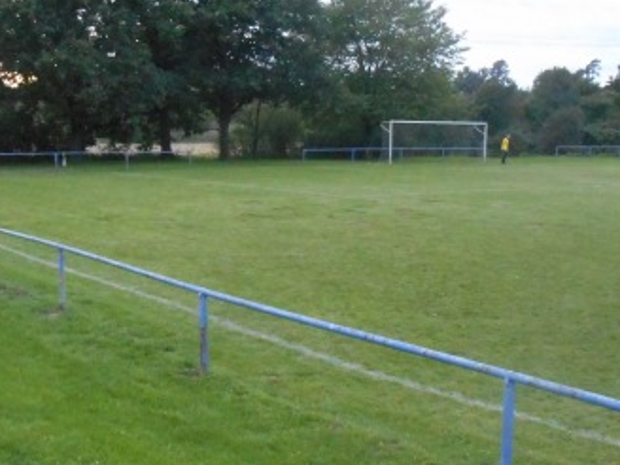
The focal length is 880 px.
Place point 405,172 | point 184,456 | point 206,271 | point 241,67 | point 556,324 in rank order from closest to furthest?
point 184,456
point 556,324
point 206,271
point 405,172
point 241,67

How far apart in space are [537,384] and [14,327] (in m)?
6.53

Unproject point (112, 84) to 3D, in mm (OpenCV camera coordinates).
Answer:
(-9477, -7084, 43027)

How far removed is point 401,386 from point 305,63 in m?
46.1

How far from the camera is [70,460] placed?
5652mm

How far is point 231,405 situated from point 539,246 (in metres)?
10.9

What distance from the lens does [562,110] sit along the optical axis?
7699cm

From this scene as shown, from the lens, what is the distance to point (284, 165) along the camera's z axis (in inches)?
1923

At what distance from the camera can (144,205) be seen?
24418 mm

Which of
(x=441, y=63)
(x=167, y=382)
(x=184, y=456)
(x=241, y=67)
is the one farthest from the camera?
(x=441, y=63)

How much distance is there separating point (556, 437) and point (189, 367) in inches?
138

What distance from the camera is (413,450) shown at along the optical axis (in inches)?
248

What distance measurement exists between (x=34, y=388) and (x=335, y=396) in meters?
2.58

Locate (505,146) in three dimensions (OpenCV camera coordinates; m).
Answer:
(11.84, -5.17, 53.90)

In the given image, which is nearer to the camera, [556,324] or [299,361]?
[299,361]

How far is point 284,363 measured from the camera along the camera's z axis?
29.0 ft

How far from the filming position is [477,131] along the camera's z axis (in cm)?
6170

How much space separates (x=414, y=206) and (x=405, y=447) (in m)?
18.5

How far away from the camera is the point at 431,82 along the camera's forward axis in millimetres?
60586

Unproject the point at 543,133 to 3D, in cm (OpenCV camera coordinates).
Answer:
(1921, -811, 7339)

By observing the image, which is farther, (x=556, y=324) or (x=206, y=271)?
(x=206, y=271)

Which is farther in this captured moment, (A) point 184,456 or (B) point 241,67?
(B) point 241,67

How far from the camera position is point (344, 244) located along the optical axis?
17039mm
